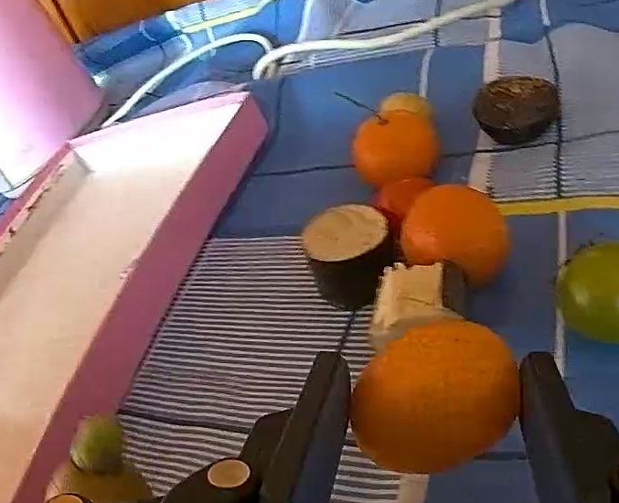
[request] What's the distance to point (602, 75) from the camera position (centimeters)? Answer in JSON.
[reply] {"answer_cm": 26.0}
[request] Camera distance of point (555, 482) (centimeters)? Answer in JSON.
[reply] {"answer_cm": 8.1}
[request] How far into the scene is point (66, 196), counting from the camera (centimeters)? Answer in JSON.
[reply] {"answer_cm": 41.4}
[request] Please determine how far apart point (323, 407) and point (66, 196) are. (in centimeters) Answer in JSON.
[reply] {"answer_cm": 37.5}
[request] camera to point (323, 407) longer than camera to point (223, 39)? Answer in JSON.
[reply] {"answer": false}
[request] Point (166, 102) or point (484, 316), farther from camera? Answer in JSON.
[reply] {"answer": "point (166, 102)"}
[request] How far is it from point (223, 39) over to point (484, 316) (centimeters)? Answer in JSON.
[reply] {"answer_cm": 41.4}
